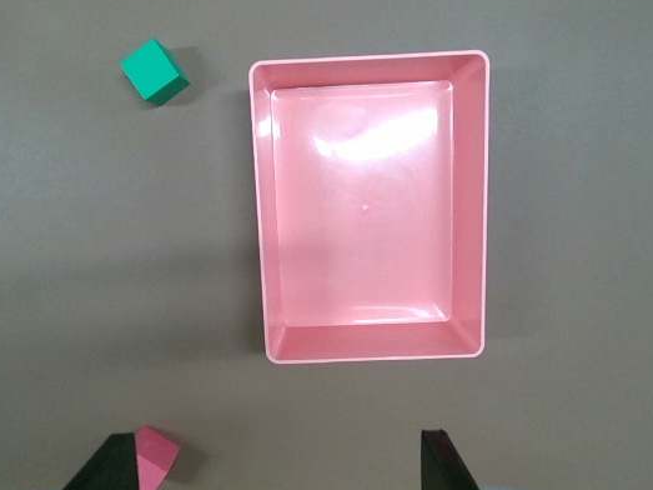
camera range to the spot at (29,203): 60.3 cm
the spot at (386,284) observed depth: 61.9 cm
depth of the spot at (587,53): 57.6 cm
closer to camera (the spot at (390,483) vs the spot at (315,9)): The spot at (315,9)
